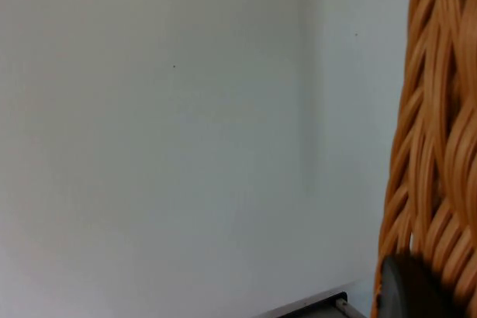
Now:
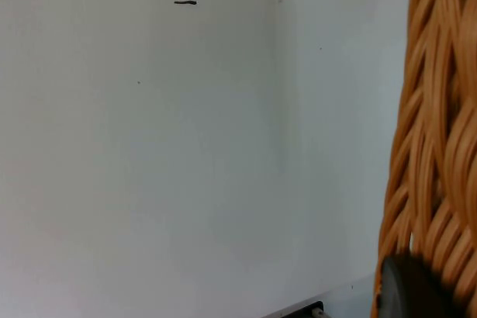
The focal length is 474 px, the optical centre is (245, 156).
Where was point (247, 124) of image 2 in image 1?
[278, 111]
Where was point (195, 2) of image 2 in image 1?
out of view
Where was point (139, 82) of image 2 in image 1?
[172, 66]
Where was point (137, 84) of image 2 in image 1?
[171, 68]
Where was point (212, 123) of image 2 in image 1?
[244, 109]
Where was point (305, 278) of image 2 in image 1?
[330, 268]
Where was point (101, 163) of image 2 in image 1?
[134, 146]
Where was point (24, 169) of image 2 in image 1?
[59, 149]
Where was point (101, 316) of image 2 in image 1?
[129, 297]
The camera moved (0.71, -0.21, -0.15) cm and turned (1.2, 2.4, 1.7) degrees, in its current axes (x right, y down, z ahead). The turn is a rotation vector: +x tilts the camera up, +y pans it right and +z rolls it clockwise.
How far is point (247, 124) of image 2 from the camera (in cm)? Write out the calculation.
Match in image 1: (278, 111)
Lens distortion: small
Without the rotation = (278, 111) rotated by (-1.2, -2.4, -1.7) degrees = (257, 120)
Shift in x = 257 − 247 = 10 px
Pixels from centre = 257 − 245 = 12 px
Depth = (focal length × move right − pixels from centre × move ahead) ÷ shift = (474 × 0.71 − 12 × (-0.15)) ÷ 10 = (336.54 − (-1.8)) ÷ 10 = 338.34 ÷ 10 = 33.8 cm
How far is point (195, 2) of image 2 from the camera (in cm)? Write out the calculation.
Match in image 1: out of view, so can't triangulate
Depth by eye ≈ 30.2 cm
